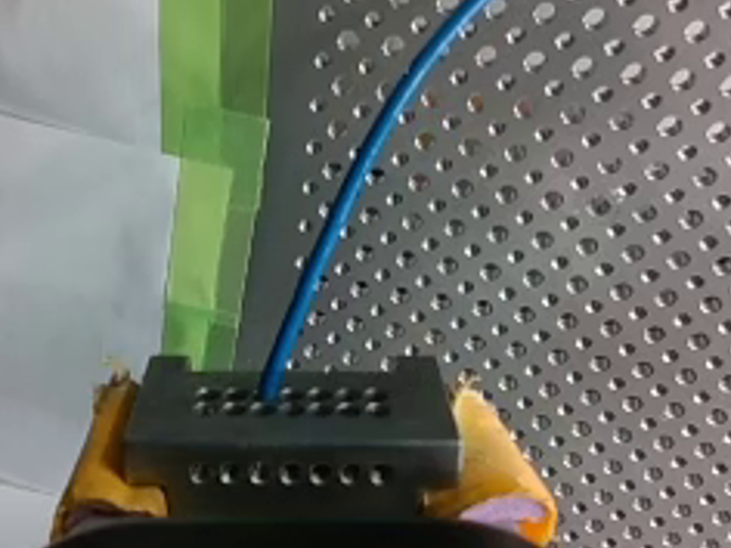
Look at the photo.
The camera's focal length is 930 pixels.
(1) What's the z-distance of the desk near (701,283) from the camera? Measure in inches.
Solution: 17.6 in
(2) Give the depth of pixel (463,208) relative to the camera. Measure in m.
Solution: 0.439 m
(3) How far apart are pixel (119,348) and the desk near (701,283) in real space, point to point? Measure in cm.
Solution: 29.4 cm
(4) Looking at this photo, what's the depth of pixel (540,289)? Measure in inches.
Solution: 17.8 in
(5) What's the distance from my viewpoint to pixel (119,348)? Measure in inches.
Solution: 19.5 in
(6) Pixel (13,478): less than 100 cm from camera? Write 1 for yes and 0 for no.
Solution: 1
